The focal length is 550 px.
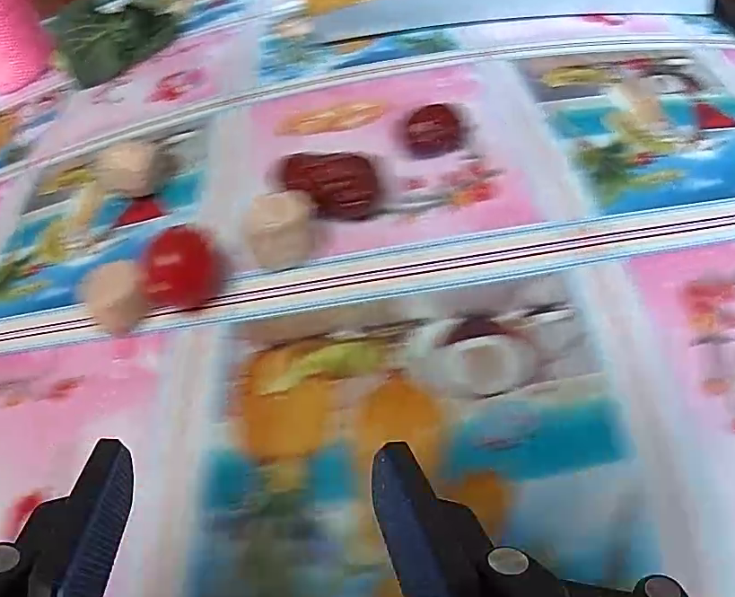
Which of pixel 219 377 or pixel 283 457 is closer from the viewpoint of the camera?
pixel 283 457

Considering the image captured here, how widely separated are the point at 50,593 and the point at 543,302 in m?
0.160

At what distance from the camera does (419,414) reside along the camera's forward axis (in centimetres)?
15.8

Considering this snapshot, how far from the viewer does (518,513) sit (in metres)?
0.134

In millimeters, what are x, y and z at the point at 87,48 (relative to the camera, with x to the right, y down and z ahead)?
(-212, -203, 363)

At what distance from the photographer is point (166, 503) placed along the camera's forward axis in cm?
14.9

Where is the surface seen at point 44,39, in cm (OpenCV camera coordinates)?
(-30.0, -25.9, 42.5)

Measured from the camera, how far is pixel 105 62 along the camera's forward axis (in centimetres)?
36.9

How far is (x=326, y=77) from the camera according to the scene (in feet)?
0.966

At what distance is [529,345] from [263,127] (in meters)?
0.178

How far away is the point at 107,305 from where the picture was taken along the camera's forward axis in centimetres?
18.6

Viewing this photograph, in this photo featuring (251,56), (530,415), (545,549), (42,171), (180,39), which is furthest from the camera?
(180,39)

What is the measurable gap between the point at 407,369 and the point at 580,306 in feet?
0.201

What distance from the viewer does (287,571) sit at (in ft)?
0.433

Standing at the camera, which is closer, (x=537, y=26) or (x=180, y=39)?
(x=537, y=26)

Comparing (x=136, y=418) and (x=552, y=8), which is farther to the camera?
(x=552, y=8)

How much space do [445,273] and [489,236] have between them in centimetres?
2.4

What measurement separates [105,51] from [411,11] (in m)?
0.242

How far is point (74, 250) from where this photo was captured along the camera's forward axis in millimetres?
238

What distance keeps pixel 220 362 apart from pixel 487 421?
90 mm

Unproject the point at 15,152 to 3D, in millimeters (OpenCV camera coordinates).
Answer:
(-250, -110, 330)

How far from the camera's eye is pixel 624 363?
157 millimetres

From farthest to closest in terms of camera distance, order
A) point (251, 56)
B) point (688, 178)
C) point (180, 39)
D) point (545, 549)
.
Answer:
point (180, 39) > point (251, 56) > point (688, 178) > point (545, 549)
